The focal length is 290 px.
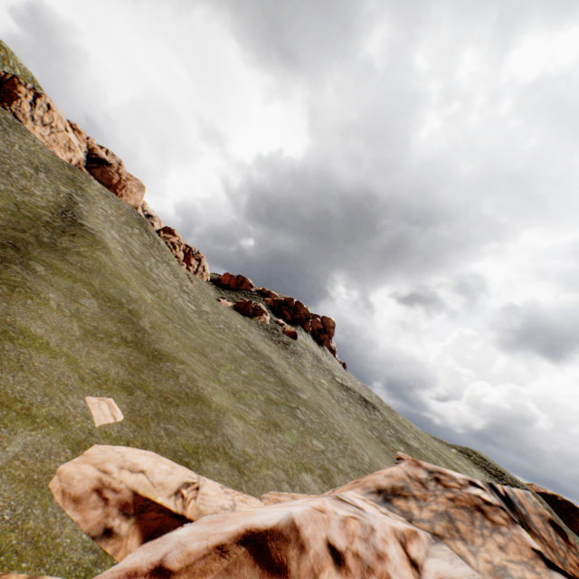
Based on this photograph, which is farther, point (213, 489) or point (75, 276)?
point (75, 276)

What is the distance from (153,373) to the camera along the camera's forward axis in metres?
13.8

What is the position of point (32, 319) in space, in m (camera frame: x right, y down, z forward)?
(-9.34, 1.10, 10.51)

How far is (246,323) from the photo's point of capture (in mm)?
44156

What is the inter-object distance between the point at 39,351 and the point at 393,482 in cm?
1173

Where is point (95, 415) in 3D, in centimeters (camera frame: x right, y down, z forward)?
(-623, 405, 930)

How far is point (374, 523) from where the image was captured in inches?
199

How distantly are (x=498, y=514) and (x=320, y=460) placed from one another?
453 inches

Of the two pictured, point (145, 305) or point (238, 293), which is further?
point (238, 293)

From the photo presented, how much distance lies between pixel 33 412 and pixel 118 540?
396 centimetres

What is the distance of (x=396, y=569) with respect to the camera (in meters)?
4.68

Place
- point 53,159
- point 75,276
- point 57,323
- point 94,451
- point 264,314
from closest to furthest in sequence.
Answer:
1. point 94,451
2. point 57,323
3. point 75,276
4. point 53,159
5. point 264,314

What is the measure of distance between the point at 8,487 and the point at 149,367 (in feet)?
26.3

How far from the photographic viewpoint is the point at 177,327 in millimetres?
21219

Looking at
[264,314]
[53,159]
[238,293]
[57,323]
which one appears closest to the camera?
[57,323]

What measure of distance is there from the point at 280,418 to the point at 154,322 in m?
10.4

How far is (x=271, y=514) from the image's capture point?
3.89 metres

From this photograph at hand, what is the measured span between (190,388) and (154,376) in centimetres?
189

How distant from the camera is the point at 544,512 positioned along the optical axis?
9031mm

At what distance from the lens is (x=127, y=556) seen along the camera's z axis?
6473 millimetres

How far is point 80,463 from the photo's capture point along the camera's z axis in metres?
7.49

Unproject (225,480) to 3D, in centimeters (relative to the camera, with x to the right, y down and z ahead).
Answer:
(-232, 697, 1054)

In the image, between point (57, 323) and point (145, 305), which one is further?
point (145, 305)
